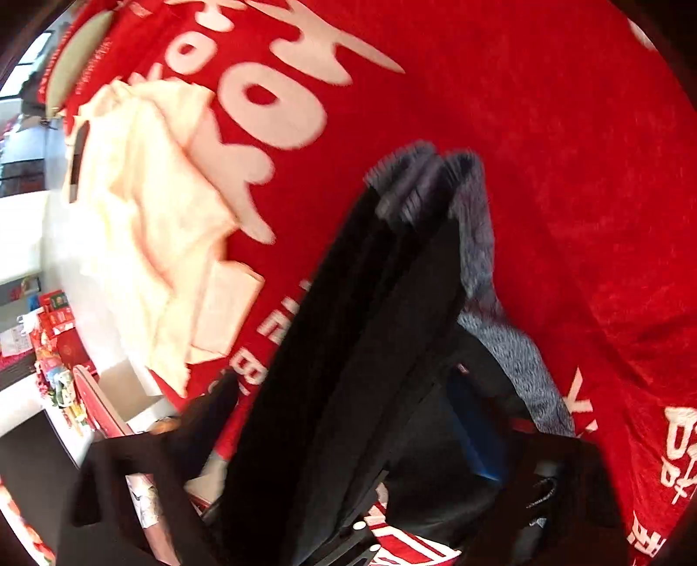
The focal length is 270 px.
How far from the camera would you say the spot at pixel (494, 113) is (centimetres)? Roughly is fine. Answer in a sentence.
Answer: Relative to the camera, the spot at pixel (494, 113) sits at a depth of 15 centimetres.
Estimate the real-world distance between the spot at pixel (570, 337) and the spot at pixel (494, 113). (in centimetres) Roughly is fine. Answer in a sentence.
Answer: Taking depth into account, the spot at pixel (570, 337) and the spot at pixel (494, 113) are 20 centimetres apart.
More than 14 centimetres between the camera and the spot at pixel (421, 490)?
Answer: yes
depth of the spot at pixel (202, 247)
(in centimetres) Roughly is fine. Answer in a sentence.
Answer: Relative to the camera, the spot at pixel (202, 247) sits at a depth of 21 centimetres.
